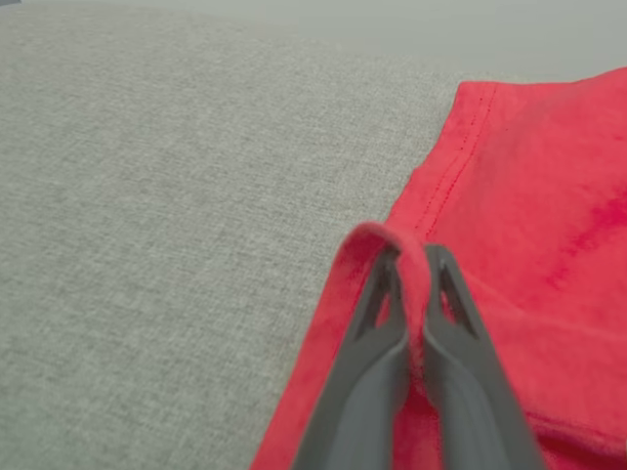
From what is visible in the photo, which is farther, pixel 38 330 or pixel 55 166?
pixel 55 166

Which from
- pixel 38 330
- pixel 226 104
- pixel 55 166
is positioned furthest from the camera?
pixel 226 104

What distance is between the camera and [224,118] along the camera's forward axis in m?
0.23

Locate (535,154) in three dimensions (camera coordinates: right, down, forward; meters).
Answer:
(0.082, -0.031, 0.175)

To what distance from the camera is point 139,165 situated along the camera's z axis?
209mm

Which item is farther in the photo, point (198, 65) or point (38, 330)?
point (198, 65)

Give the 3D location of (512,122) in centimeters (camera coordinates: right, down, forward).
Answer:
(8.4, -4.9, 20.2)

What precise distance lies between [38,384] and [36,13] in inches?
11.68

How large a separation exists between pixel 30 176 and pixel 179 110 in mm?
65

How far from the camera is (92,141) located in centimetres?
22.3

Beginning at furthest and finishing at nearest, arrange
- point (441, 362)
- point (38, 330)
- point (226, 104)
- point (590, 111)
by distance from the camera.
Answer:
point (226, 104) > point (590, 111) > point (38, 330) > point (441, 362)

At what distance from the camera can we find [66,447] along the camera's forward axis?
0.13 meters

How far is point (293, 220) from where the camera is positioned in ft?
0.59

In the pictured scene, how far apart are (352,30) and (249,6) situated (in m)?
0.14

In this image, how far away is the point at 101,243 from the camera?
0.18 m

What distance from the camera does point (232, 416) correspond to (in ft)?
0.43

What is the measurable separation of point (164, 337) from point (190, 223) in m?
0.05

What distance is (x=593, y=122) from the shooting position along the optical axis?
0.18 meters

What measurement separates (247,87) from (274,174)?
77mm

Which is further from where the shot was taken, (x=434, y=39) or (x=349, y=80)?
(x=434, y=39)

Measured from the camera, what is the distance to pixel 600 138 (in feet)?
0.58

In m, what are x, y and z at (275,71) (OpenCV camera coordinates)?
(-0.019, -0.086, 0.272)

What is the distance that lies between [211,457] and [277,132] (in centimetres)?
13.8
